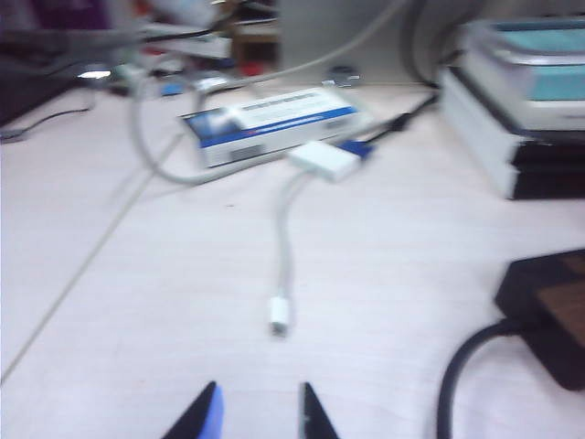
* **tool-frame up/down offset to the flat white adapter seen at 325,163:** Down: 61 mm
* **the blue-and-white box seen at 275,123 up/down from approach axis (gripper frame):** Down: 44 mm
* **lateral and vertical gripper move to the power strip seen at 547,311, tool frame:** Right: 139 mm; down: 69 mm
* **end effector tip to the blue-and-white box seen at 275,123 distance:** 373 mm
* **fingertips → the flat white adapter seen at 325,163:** 306 mm
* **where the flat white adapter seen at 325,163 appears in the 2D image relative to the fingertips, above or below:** Above
